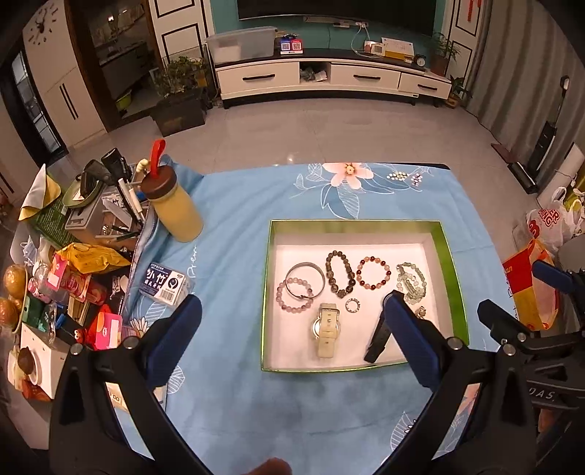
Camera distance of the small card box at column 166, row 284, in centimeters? Around 30.9 centimeters
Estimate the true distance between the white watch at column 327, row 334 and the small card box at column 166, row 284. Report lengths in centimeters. Around 25.3 centimeters
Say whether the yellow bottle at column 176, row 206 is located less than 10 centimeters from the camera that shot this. Nope
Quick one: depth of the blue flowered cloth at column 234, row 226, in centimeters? Around 40.1 centimeters
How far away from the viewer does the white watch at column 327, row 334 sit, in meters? Around 0.245 meters
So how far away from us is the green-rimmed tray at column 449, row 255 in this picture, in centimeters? Around 28.0 centimeters
